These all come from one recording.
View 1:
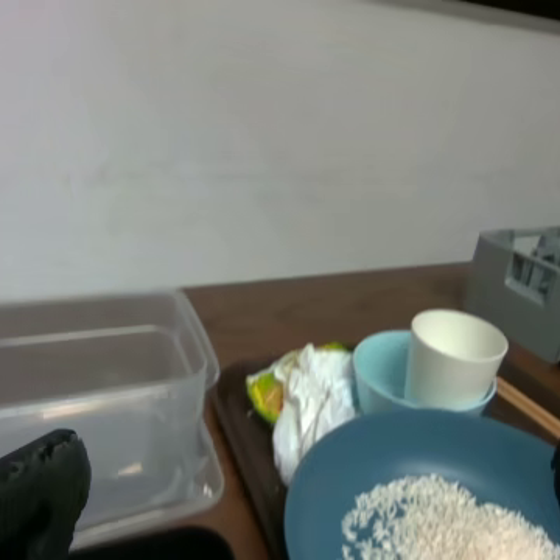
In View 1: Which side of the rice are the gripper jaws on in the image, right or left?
Left

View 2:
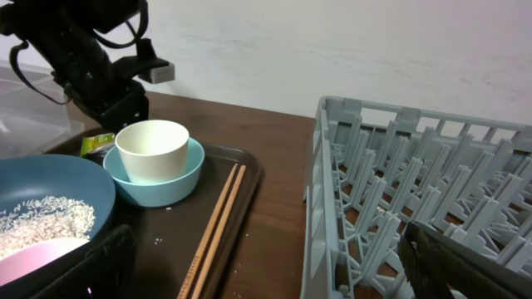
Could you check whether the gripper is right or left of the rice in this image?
Right

